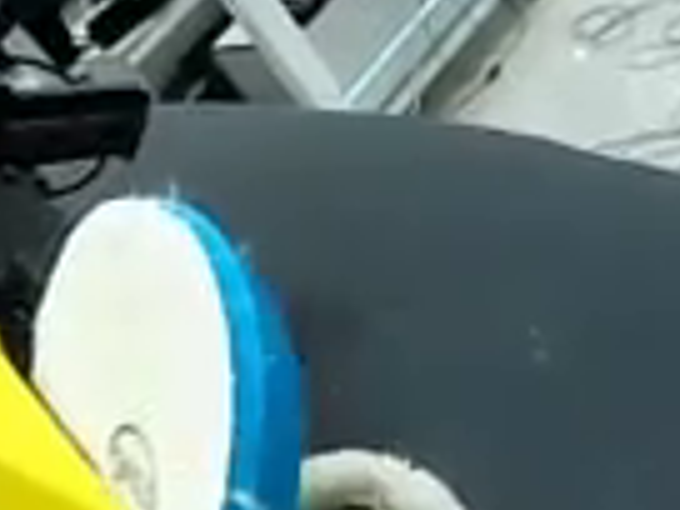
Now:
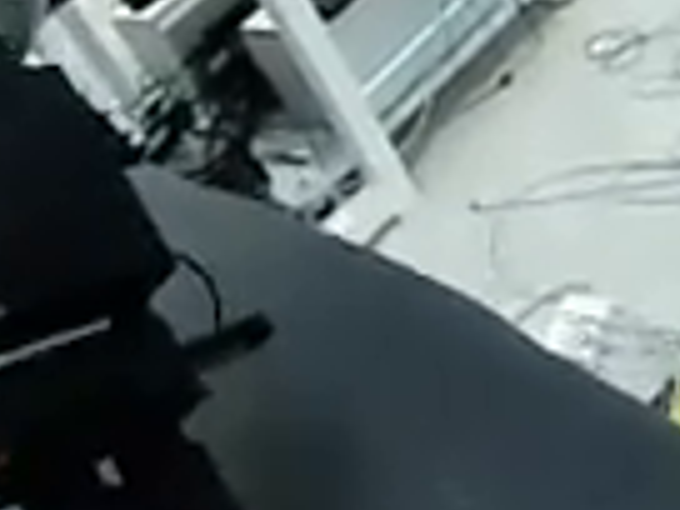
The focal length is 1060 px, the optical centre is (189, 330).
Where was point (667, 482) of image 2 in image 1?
out of view
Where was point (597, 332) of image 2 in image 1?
hidden
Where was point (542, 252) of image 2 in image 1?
hidden
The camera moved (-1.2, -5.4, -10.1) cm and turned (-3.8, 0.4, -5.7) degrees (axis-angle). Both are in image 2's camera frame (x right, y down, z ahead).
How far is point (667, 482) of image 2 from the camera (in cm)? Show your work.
Same point in image 1: out of view, so can't triangulate
Estimated depth ≈ 26.9 cm
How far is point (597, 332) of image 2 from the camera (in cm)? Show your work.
Same point in image 1: hidden, so can't triangulate
Estimated depth ≈ 131.3 cm
